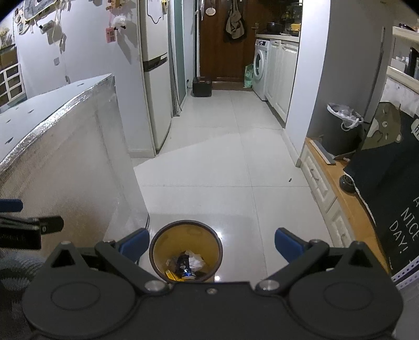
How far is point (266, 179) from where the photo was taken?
1270mm

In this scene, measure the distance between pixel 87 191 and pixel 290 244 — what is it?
512mm

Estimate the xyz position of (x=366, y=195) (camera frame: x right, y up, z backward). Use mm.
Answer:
(724, -67, -724)

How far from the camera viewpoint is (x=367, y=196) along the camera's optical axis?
0.715 m

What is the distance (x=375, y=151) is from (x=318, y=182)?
461mm

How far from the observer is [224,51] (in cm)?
257.9

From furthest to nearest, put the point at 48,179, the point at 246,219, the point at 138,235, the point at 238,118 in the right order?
1. the point at 238,118
2. the point at 246,219
3. the point at 48,179
4. the point at 138,235

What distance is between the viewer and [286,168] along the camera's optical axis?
136.6 centimetres

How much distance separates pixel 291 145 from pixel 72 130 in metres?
1.479

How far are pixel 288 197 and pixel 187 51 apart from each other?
2.425 m

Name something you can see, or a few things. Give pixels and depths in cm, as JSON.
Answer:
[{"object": "bin", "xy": [185, 247], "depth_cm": 79.5}]

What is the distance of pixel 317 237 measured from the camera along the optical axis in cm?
93.3

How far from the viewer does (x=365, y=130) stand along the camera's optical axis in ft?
3.065

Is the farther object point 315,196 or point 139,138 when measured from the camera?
point 139,138

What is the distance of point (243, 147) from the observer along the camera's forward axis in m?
1.551

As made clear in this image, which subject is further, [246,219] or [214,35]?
[214,35]

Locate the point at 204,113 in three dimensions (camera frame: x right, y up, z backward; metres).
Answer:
(-0.106, 0.738, -2.028)

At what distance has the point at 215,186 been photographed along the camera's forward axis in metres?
1.214
